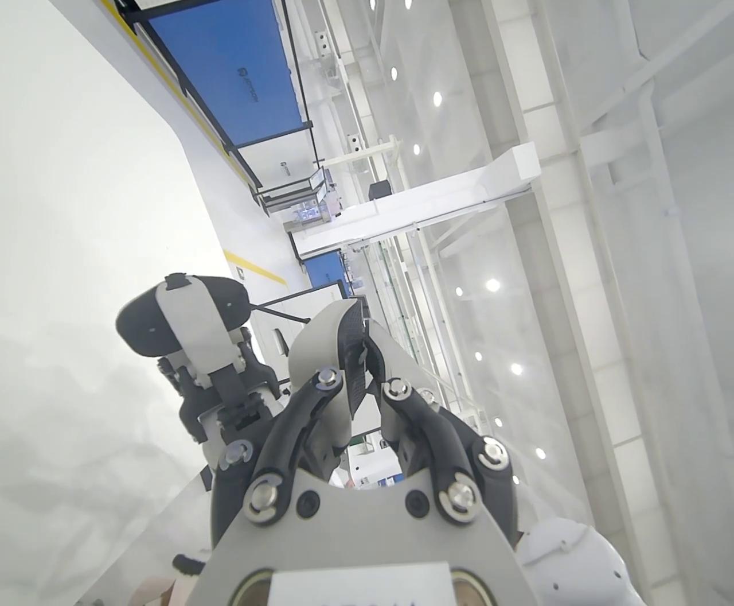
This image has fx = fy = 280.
**What depth would a depth sensor at the camera report for pixel (x=469, y=354)?**
5.01 m

**Report the depth value at pixel (x=398, y=296).**
5.35 m

**Camera-to-pixel (x=302, y=213) range?**
3.97 m

